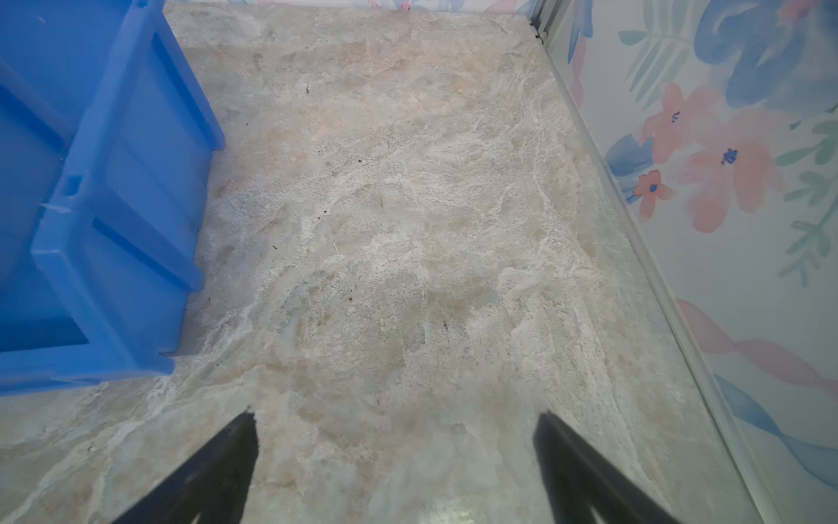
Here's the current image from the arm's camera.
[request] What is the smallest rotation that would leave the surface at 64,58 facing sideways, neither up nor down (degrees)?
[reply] Roughly 2°.
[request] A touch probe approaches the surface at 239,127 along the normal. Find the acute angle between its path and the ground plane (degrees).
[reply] Roughly 90°.
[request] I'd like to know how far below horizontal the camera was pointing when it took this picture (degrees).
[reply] Roughly 64°.
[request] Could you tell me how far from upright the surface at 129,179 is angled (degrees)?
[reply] Roughly 8°.
